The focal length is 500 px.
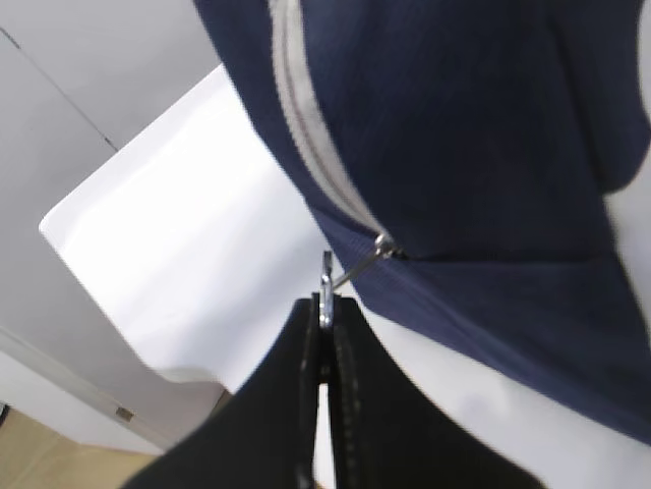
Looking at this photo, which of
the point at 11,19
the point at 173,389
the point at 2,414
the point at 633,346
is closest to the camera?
the point at 633,346

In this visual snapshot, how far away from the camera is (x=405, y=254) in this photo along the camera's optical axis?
0.145 meters

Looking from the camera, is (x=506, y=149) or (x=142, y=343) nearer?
(x=506, y=149)

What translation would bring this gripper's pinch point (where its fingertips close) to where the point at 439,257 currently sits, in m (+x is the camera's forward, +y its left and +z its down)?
(0.015, -0.032, -0.017)

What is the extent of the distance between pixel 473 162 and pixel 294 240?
0.817 feet

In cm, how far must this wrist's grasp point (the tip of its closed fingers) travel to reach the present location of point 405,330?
13.7

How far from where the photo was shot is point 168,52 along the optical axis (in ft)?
3.759

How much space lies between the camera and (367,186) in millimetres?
116

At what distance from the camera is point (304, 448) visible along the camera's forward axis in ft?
0.209

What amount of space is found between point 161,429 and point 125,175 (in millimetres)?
876

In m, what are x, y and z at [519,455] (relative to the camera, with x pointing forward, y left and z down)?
(0.185, -0.070, 0.085)

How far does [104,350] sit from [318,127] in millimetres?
1163

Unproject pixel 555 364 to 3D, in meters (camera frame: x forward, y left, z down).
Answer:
(0.150, -0.068, 0.041)

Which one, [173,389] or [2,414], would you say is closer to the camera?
[173,389]

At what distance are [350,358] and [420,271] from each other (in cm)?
6.5

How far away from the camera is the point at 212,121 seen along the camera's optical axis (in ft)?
1.923

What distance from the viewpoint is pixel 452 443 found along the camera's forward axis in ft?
0.212

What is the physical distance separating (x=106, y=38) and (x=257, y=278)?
3.052 ft

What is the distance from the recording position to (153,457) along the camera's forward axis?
1.279 meters

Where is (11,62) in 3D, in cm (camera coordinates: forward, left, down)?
(93.5, 58.8, -30.3)

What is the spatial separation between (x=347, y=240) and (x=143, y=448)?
52.42 inches

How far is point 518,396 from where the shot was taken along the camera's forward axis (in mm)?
200

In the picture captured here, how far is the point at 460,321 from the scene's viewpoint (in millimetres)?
166

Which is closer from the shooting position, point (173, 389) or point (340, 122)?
point (340, 122)

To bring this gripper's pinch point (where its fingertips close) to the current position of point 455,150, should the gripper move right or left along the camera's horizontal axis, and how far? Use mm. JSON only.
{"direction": "right", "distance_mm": 27}

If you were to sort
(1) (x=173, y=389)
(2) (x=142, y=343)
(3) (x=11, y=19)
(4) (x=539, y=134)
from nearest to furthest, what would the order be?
(4) (x=539, y=134) < (2) (x=142, y=343) < (3) (x=11, y=19) < (1) (x=173, y=389)

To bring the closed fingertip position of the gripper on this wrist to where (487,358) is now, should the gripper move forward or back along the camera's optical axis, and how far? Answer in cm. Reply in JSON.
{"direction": "forward", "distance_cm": 6.7}
